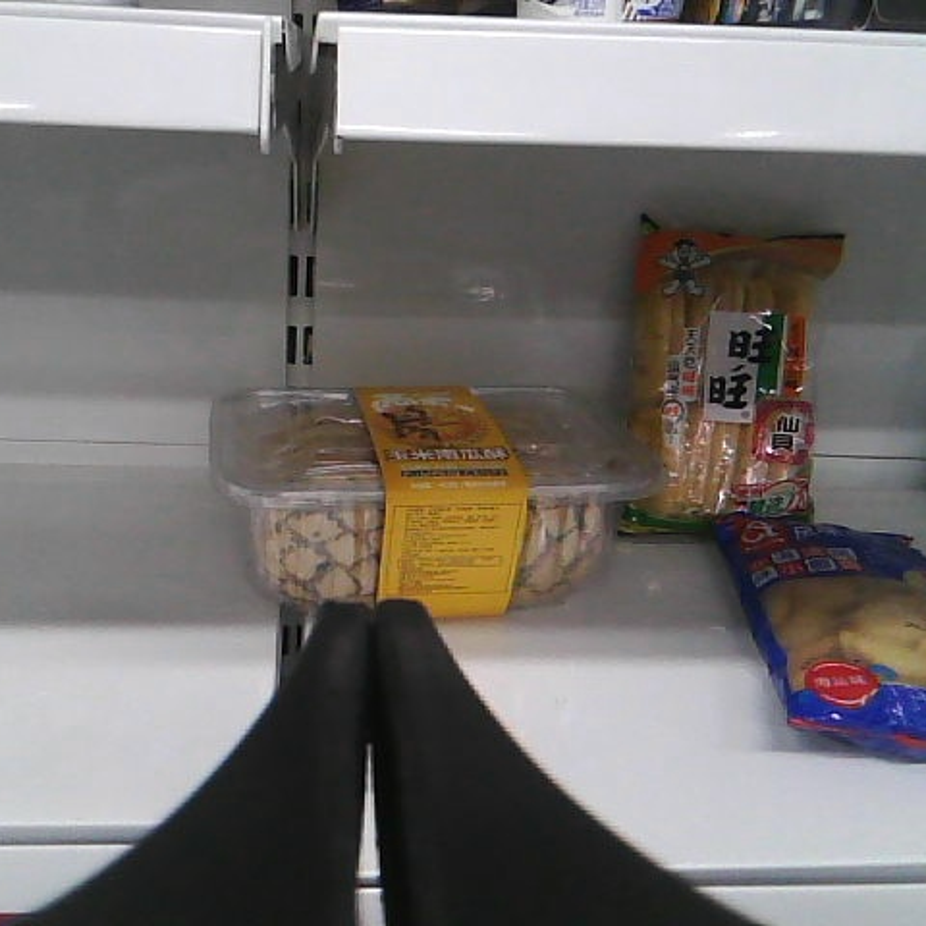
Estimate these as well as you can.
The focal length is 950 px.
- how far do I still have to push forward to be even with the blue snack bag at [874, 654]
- 271 millimeters.
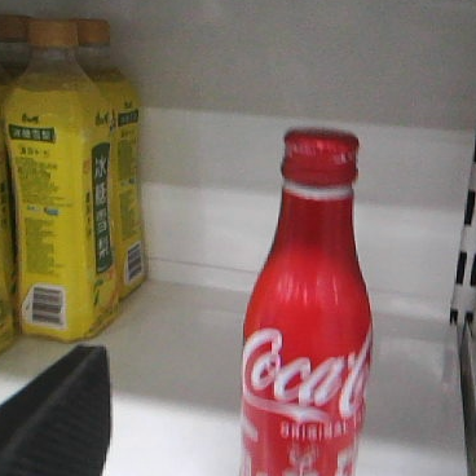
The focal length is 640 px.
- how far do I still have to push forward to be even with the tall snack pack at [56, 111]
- 305 millimeters.
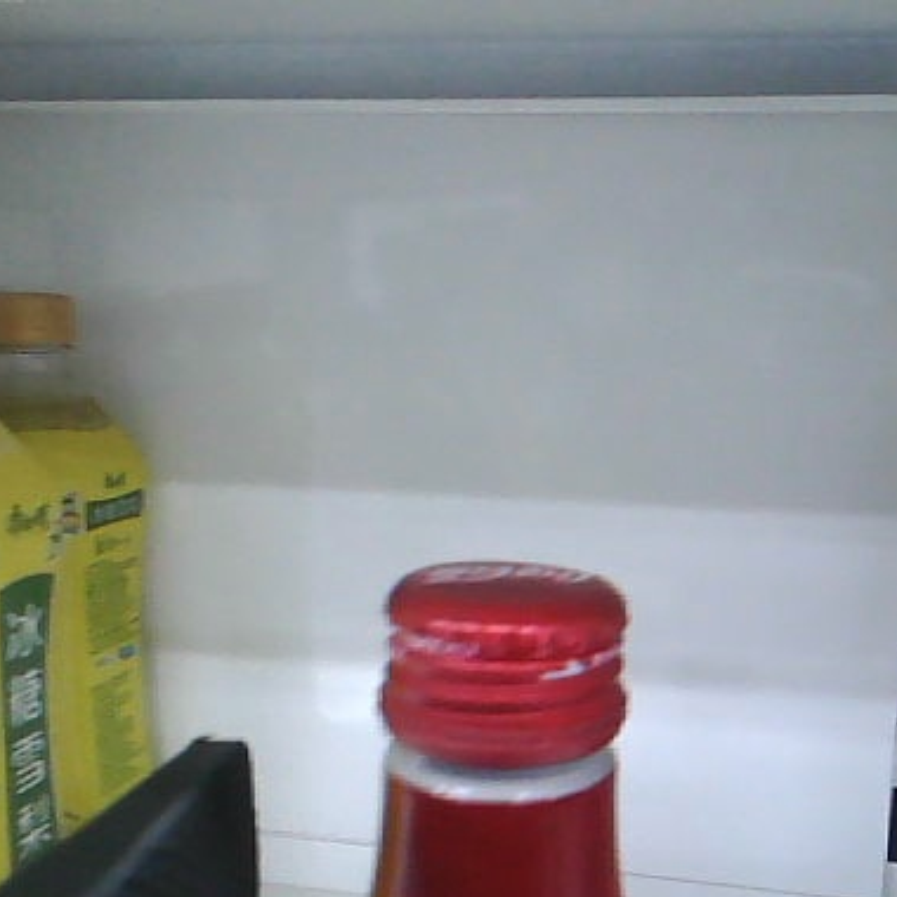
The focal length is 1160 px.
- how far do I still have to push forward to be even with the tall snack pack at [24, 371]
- 270 millimeters.
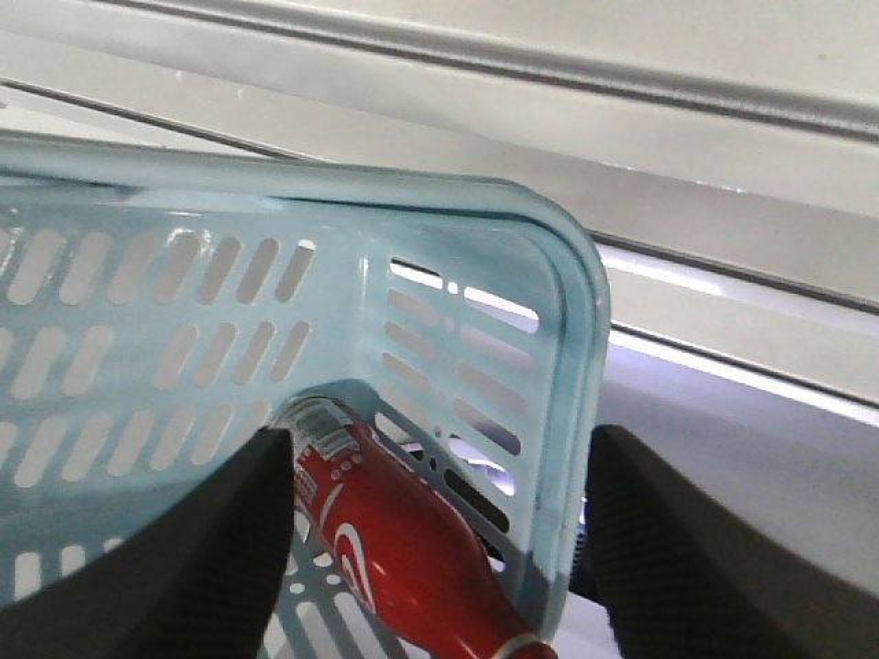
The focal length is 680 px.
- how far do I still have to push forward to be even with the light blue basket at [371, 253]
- 217 millimeters.
